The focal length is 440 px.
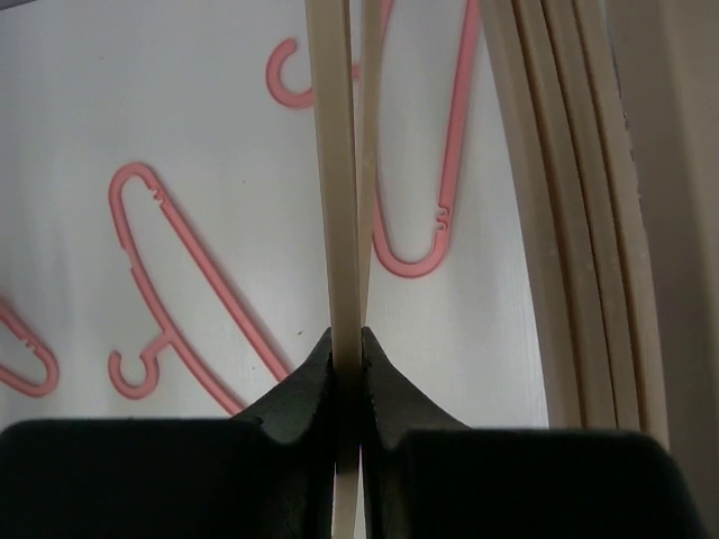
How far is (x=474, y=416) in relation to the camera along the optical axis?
0.47 meters

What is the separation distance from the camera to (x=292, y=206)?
50.4cm

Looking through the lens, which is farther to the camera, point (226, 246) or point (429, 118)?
point (226, 246)

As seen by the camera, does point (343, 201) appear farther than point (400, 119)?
No

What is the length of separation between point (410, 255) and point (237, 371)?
0.26 m

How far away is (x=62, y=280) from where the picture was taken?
23.69 inches

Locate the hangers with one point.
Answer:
(335, 168)

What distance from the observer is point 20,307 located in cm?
62.6

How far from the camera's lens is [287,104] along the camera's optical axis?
496 mm

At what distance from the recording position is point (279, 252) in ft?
1.68

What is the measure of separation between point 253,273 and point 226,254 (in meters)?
0.04

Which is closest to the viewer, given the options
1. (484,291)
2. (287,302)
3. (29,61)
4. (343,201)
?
(343,201)

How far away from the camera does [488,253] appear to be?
45.1 cm

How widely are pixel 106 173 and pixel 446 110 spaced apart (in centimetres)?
43.8

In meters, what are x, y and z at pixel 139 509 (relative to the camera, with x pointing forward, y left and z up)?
(0.030, 0.015, -0.016)

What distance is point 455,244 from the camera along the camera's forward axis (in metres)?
0.46

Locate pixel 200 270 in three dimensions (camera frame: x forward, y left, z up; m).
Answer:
(0.540, 0.195, 0.004)

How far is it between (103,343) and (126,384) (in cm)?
6.4
